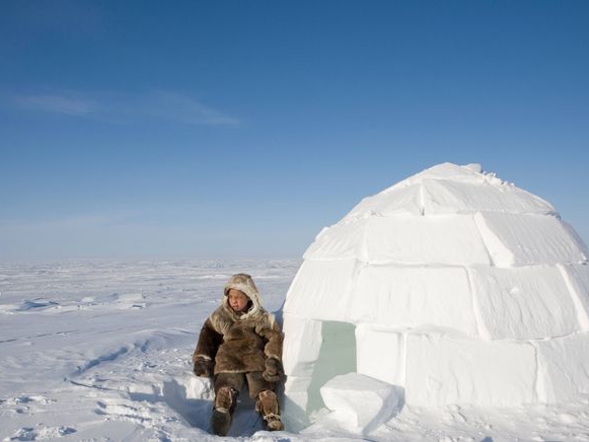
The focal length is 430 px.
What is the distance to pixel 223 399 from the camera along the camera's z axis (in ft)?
13.6

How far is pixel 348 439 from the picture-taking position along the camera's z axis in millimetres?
3079

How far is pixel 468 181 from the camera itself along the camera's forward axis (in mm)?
5054

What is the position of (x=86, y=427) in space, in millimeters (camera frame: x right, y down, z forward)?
(-1579, 1568, 3287)

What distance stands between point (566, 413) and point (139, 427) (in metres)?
3.47

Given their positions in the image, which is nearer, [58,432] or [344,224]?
[58,432]

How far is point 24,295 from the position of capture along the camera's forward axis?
811 inches

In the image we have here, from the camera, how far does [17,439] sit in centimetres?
305

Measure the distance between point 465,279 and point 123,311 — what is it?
42.8 ft

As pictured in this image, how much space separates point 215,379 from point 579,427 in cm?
338

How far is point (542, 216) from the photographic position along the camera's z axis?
16.4 ft

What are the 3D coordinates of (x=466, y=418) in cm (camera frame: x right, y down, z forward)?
(141, 162, 355)

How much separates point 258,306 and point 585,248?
3.96m

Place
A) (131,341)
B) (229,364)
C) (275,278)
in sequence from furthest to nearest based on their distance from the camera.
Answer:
1. (275,278)
2. (131,341)
3. (229,364)

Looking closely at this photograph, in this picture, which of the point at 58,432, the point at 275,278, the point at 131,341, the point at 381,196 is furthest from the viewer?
the point at 275,278

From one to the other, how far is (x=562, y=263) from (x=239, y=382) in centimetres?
358

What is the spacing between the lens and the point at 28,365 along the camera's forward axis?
542 cm

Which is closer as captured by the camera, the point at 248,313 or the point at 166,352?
the point at 248,313

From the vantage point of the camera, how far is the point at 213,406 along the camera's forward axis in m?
4.56

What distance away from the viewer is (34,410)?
142 inches

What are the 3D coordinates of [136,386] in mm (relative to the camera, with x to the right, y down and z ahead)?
(-1605, 1683, 4392)

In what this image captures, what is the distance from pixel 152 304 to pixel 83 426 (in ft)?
45.5
